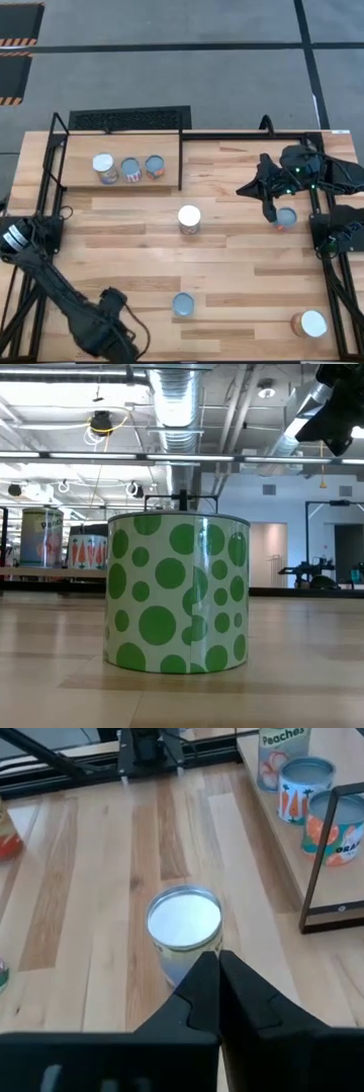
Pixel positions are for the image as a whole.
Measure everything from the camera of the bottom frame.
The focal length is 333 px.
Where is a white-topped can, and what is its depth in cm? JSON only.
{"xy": [185, 922], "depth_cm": 28.9}
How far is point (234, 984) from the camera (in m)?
0.079
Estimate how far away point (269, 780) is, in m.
0.463
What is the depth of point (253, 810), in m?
0.529
